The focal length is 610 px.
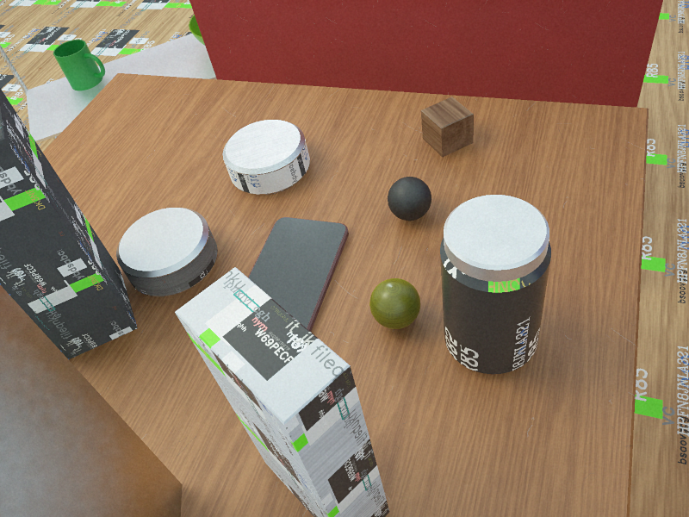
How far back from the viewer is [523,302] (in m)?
0.383

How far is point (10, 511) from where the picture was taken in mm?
239

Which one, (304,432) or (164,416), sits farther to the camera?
(164,416)

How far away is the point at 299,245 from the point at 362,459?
0.265 meters

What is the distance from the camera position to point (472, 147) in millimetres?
618

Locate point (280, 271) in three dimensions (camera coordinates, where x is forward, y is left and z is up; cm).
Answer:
(53.6, 5.6, -1.2)

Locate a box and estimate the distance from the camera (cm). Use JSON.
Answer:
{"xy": [288, 396], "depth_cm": 25.5}

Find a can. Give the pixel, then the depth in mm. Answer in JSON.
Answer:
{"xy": [266, 157], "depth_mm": 601}

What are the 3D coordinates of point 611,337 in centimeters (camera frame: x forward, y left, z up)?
(45.5, -19.8, -5.8)

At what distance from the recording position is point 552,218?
54.1 cm

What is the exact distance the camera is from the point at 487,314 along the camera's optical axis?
1.279ft

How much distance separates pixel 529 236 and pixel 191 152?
43.5 cm

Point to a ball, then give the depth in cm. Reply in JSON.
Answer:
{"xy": [394, 303], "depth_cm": 46.1}

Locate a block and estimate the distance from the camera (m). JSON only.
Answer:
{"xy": [447, 126], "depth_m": 0.590}

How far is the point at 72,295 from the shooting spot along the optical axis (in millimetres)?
475

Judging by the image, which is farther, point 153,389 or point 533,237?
point 153,389

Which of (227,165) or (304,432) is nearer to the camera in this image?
(304,432)

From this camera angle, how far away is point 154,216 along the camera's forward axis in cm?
56.8

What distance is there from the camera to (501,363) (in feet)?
1.416

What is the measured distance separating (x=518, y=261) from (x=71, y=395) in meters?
0.252

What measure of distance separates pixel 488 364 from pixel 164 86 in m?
0.566
